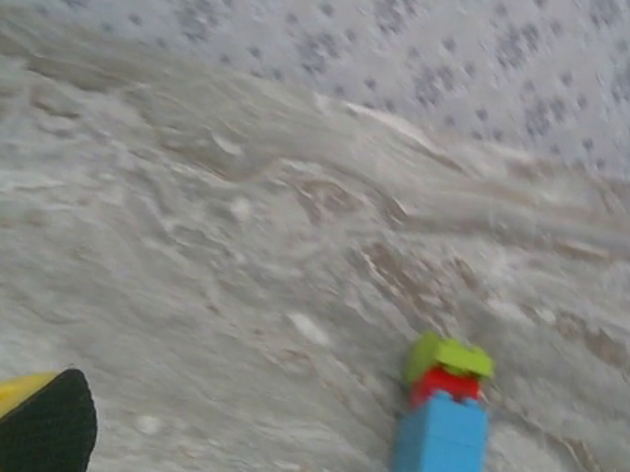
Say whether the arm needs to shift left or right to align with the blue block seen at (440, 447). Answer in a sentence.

The blue block seen at (440, 447) lies to the gripper's right.

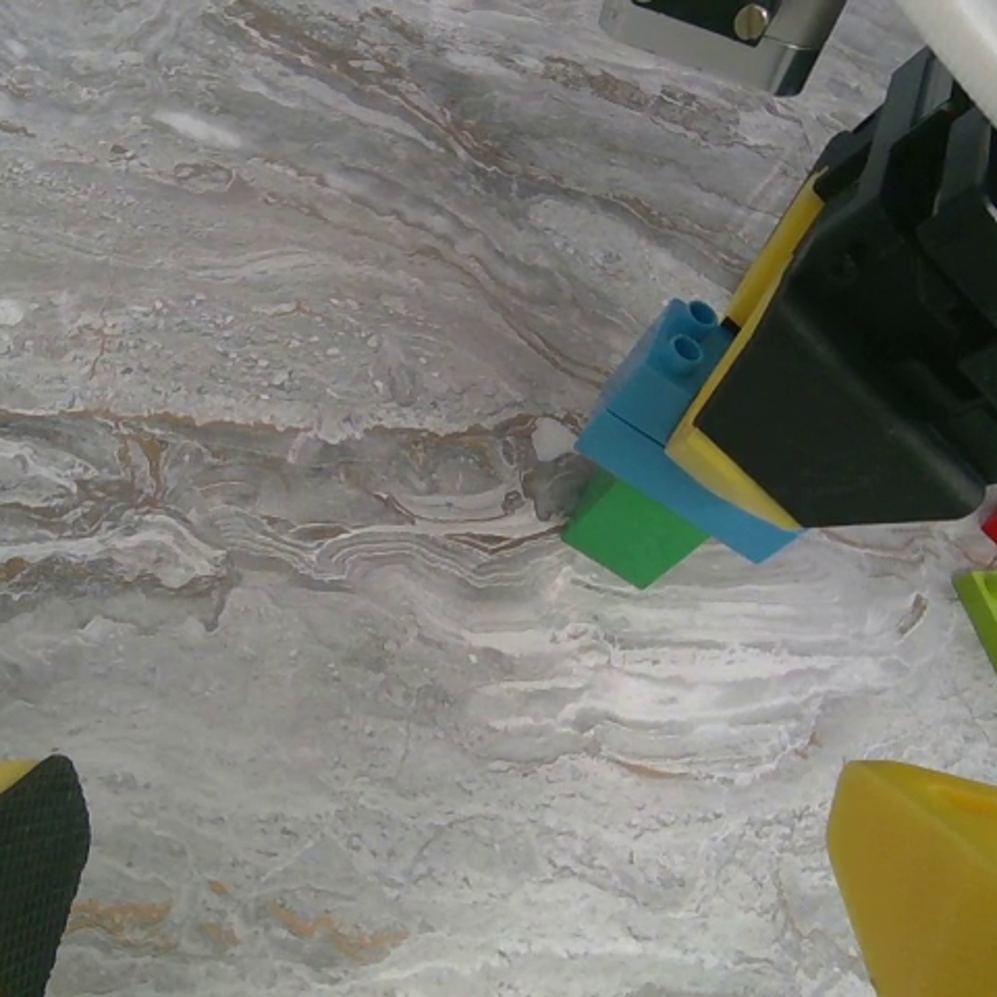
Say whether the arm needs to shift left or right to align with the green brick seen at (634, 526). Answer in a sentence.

The green brick seen at (634, 526) lies to the gripper's right.

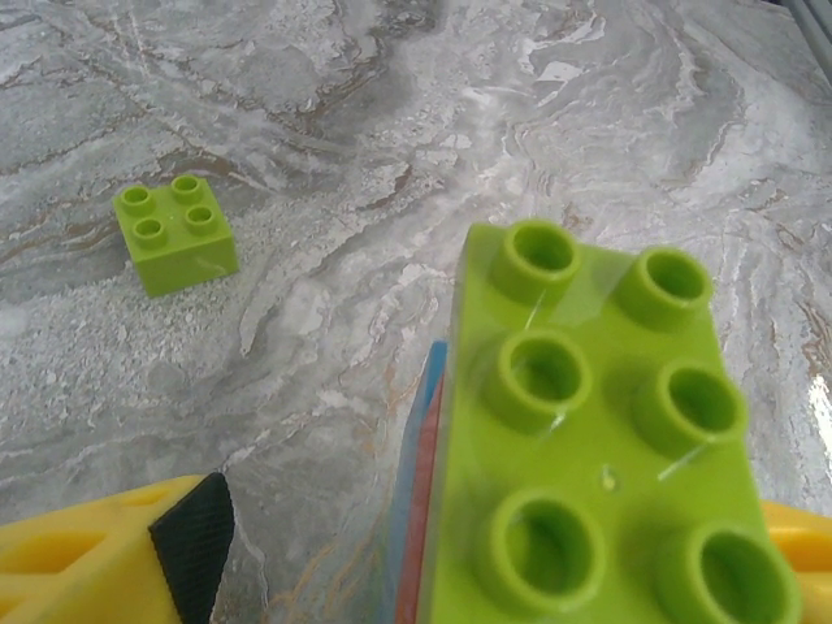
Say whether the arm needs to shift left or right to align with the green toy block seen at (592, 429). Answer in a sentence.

The green toy block seen at (592, 429) lies to the gripper's right.

